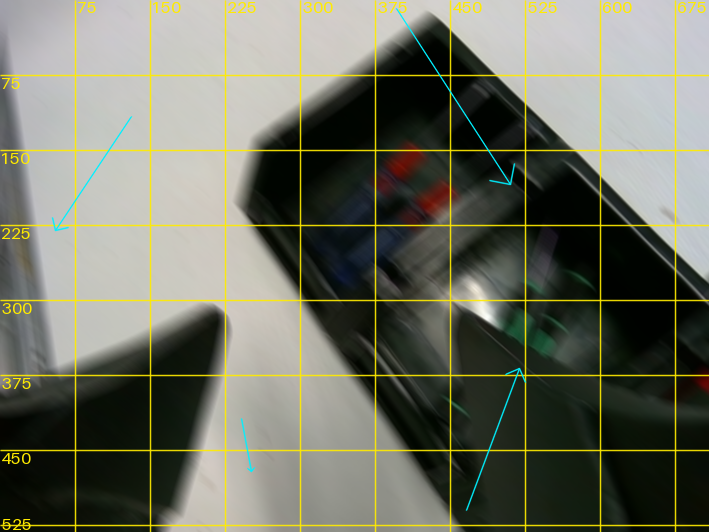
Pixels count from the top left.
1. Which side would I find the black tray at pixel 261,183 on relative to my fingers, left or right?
left
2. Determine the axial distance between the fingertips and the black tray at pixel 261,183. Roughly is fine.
approx. 15 centimetres
